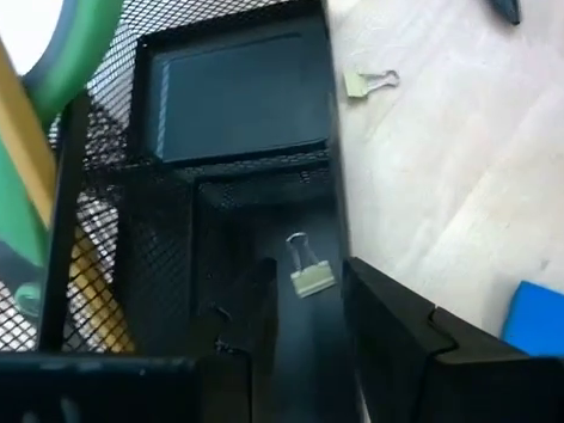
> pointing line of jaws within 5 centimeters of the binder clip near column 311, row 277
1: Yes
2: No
1
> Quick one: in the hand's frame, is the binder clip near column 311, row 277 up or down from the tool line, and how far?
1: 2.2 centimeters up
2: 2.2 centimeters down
2
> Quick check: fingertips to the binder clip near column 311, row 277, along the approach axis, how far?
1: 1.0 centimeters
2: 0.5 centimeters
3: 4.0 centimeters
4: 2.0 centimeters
3
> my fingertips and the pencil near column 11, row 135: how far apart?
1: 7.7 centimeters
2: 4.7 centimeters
1
